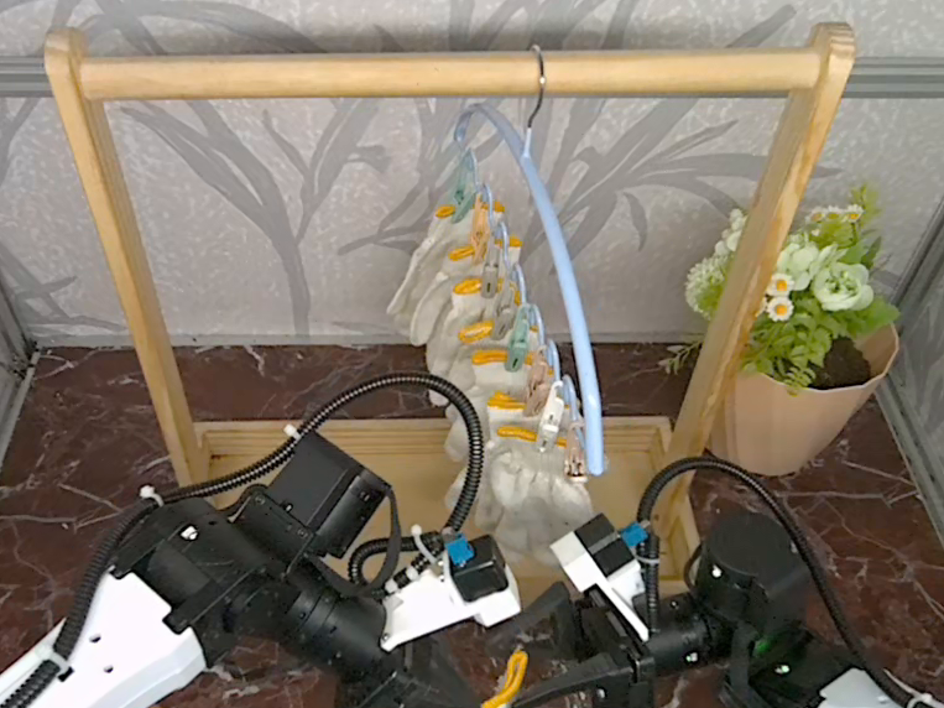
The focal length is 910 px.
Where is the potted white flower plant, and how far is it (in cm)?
(824, 337), 85.8 cm
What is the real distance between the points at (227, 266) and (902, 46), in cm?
81.3
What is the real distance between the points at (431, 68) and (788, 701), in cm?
48.7
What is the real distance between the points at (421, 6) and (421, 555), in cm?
61.5
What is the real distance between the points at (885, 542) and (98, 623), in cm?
90.2
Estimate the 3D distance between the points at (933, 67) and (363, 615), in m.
0.845
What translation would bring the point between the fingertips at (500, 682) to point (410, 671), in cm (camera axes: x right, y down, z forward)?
-6.6, -3.6, -10.1
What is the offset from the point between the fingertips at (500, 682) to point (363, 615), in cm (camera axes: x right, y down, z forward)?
-9.7, -6.5, -7.7
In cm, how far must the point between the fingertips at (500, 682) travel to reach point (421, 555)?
15.3
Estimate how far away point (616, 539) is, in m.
0.622
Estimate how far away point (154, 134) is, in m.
1.035
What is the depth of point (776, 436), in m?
1.016
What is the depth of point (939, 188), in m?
1.096
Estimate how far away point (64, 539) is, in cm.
104.2
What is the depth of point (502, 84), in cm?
61.8
